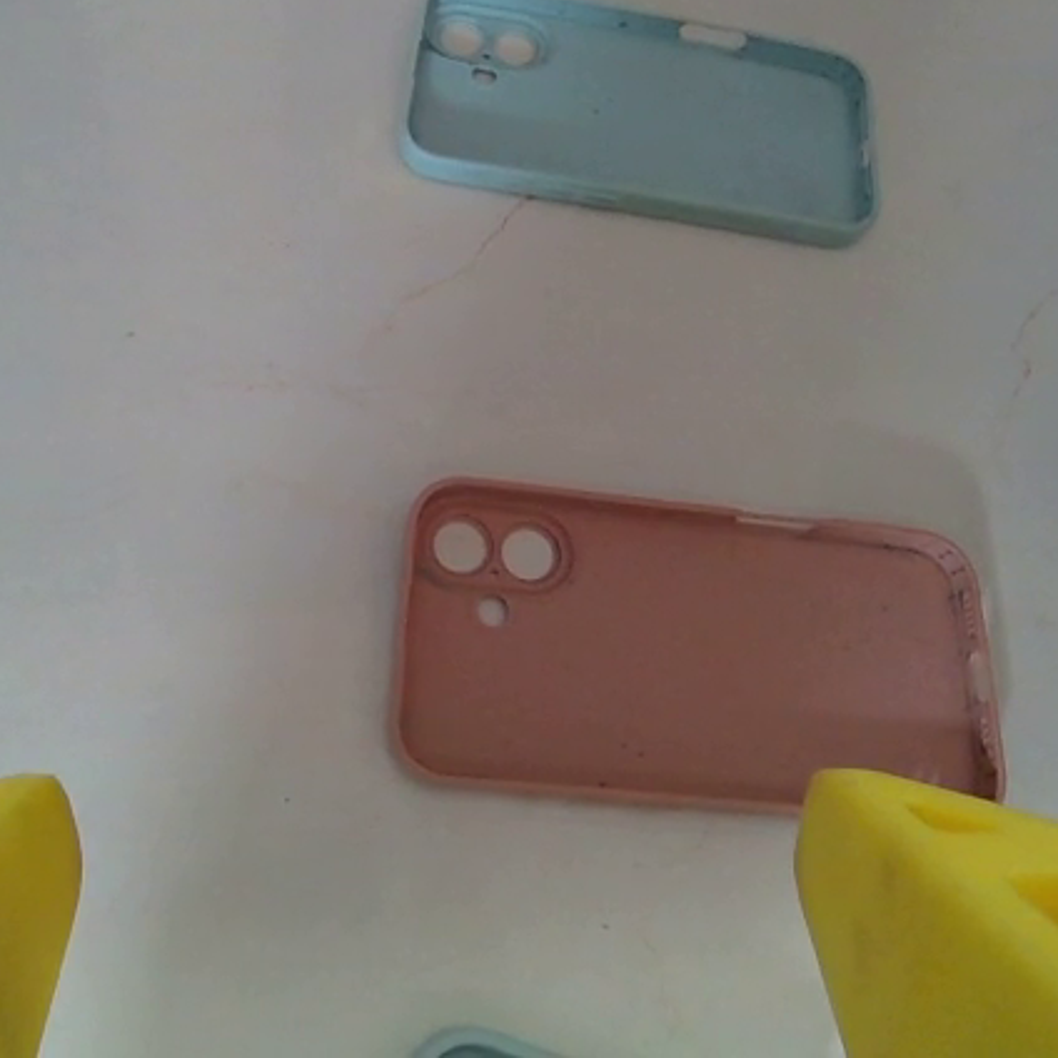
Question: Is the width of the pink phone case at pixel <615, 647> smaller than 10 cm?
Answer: yes

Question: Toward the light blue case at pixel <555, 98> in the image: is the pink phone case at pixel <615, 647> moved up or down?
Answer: up

